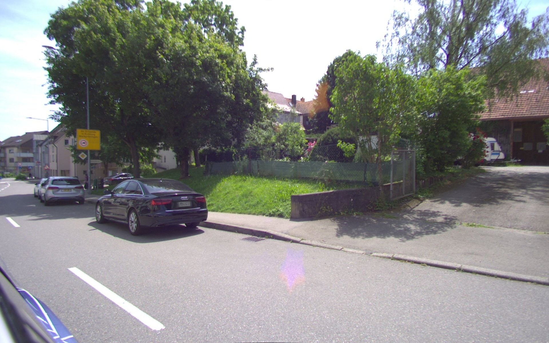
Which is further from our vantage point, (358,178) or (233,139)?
(233,139)

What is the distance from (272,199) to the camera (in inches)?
388

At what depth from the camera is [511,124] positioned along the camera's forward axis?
25544 mm

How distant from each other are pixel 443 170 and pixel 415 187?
544 cm

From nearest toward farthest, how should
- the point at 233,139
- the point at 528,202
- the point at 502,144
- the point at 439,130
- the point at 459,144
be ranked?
1. the point at 528,202
2. the point at 439,130
3. the point at 459,144
4. the point at 233,139
5. the point at 502,144

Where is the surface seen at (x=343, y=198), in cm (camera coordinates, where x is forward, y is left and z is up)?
(825, -213, -78)

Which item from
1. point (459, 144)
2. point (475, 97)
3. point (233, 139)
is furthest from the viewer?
point (233, 139)

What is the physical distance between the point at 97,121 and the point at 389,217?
26.8 m

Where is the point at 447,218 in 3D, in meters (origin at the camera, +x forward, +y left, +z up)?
(7.12, -4.41, -1.16)

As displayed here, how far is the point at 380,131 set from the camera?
828 cm

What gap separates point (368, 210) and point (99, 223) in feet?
27.7

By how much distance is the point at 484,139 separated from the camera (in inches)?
602

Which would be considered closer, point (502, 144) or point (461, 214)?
point (461, 214)

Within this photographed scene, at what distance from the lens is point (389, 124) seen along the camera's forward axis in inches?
342

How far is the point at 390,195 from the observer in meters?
8.82

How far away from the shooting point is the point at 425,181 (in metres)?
10.8

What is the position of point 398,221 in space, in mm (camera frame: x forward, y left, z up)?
(7121, -3193, -1250)

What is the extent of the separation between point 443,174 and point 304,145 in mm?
10951

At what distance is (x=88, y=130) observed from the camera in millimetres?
23698

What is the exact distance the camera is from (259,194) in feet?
35.3

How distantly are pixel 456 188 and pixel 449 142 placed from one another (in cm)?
177

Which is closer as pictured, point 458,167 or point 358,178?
point 358,178

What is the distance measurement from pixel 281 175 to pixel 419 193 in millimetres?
5219
